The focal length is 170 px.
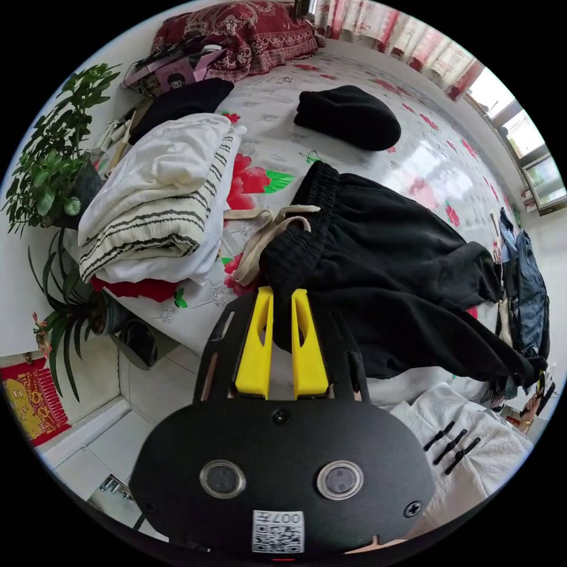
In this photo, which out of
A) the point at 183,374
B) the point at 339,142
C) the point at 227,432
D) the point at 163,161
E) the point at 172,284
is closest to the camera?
the point at 227,432

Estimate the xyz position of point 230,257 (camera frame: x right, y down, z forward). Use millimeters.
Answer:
(-97, -55, 278)

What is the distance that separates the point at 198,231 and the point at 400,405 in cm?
49.9

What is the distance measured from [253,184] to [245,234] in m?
0.110

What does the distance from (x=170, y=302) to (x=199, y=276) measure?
100mm

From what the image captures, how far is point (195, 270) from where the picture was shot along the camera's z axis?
8.07 inches

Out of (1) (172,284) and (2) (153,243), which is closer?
(2) (153,243)

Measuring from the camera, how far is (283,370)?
26.9 cm

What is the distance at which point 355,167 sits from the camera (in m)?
0.310

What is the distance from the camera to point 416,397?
11.11 inches

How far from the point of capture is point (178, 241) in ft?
0.477

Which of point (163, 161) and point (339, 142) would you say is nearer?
point (163, 161)

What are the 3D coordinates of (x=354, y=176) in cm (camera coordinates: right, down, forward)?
(14.5, -23.7, 28.7)

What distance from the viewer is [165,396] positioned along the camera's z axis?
3.142ft

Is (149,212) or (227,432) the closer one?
(227,432)

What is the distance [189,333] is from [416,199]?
0.612 meters

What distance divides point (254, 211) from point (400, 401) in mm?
529

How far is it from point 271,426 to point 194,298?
27.0 centimetres

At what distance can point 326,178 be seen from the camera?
27.6 cm

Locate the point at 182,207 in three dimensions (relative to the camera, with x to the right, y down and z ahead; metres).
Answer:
(-0.106, -0.083, 0.140)

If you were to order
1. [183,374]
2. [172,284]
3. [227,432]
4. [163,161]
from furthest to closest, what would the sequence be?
1. [183,374]
2. [172,284]
3. [163,161]
4. [227,432]

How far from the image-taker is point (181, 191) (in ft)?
0.434

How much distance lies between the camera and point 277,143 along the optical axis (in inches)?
11.76
